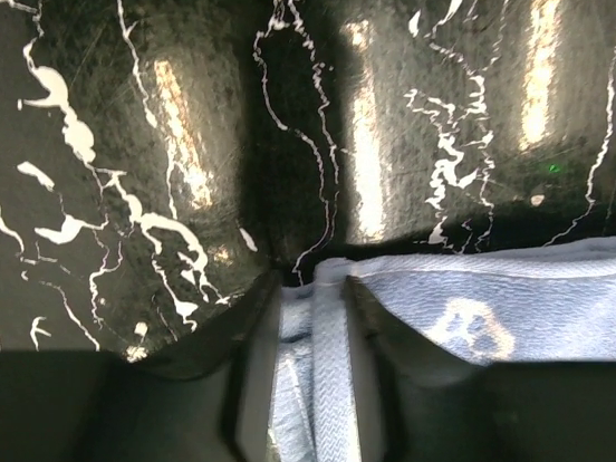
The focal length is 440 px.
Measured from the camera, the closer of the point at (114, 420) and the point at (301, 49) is the point at (114, 420).
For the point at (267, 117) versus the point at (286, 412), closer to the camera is the point at (267, 117).
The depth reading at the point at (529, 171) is 14 cm.
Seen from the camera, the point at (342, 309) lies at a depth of 15 cm.
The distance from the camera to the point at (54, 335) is 17 cm.
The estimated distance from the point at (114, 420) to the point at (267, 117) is 11 cm.
